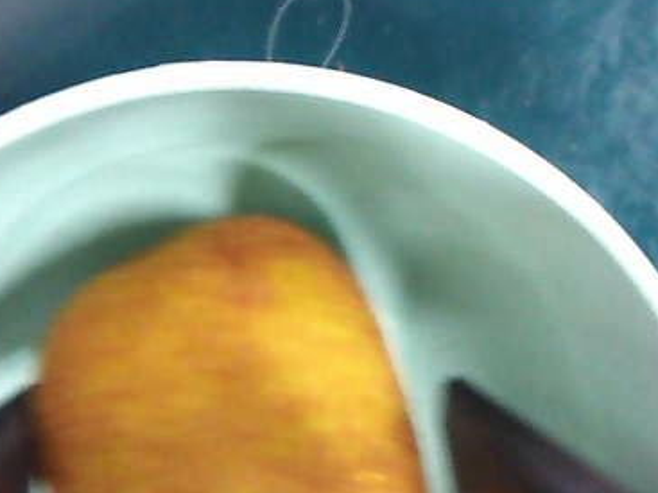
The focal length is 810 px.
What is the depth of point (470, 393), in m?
0.11
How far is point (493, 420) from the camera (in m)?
0.10
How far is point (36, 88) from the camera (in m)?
0.15
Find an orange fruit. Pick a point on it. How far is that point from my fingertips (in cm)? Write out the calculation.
Where the fingertips would meet: at (251, 404), depth ≈ 12.3 cm
Orange fruit: at (233, 468), depth ≈ 10.1 cm
Forward = object depth − fingertip depth = 10.1 − 12.3 = -2.2 cm
Right of the fingertips ≈ -0.2 cm
Down from the fingertips ≈ 0.3 cm
Total distance = √(forward² + right² + down²) = √((-2.2)² + (-0.2)² + 0.3²) = 2.2 cm
